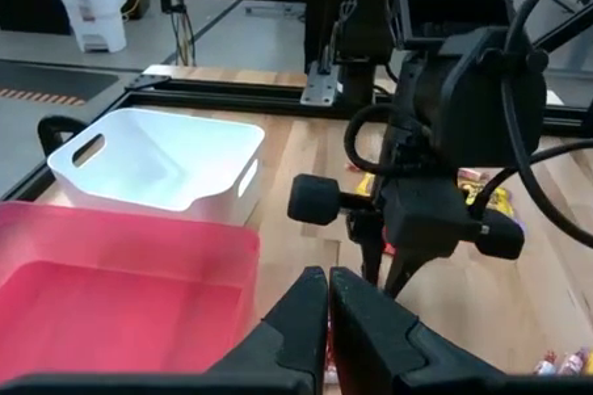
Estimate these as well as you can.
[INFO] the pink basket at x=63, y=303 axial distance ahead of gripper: 23.1 centimeters
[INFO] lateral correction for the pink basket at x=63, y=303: left
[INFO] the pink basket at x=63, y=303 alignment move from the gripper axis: left: 21.5 centimeters, down: 15.4 centimeters
